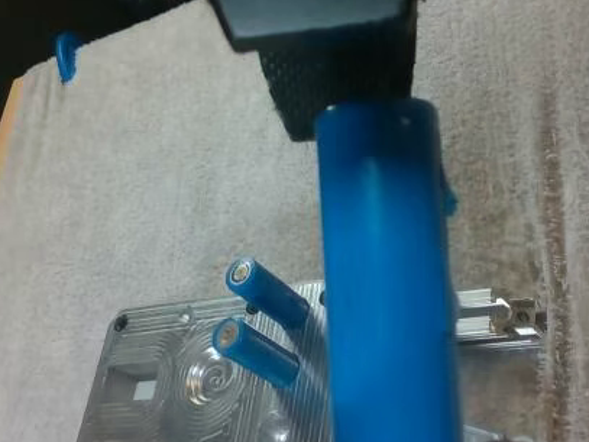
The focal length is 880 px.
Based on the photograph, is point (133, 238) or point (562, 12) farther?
point (133, 238)

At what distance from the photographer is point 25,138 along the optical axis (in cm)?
79.3

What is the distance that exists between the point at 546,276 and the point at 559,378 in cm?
5.7

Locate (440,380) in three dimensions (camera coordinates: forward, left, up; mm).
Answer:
(99, -17, -18)

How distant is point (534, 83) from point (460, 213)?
0.295 feet

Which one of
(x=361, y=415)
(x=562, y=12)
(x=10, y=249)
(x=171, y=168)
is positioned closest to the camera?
(x=361, y=415)

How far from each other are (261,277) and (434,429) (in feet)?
1.054

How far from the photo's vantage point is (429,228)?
102 millimetres

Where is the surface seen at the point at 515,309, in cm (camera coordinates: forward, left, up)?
(43.2, -11.0, -4.4)

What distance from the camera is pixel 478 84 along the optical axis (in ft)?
1.742

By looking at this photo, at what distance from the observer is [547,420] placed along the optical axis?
40.6 cm

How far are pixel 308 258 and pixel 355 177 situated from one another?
0.438 metres

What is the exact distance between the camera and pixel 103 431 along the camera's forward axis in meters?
0.484

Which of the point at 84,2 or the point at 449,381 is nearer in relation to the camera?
the point at 449,381

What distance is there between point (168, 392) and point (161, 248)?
0.169m

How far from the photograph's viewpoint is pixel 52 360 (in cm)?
62.8

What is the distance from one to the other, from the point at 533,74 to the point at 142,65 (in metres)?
0.356

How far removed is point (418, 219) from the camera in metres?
0.102

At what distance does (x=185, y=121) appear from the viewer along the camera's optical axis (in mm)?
676

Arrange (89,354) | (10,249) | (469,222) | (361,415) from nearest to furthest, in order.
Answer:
(361,415)
(469,222)
(89,354)
(10,249)

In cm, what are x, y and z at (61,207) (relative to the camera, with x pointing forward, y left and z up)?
(71.1, 18.1, 1.0)

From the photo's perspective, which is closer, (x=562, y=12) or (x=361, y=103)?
(x=361, y=103)

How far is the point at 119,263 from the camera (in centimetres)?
63.9
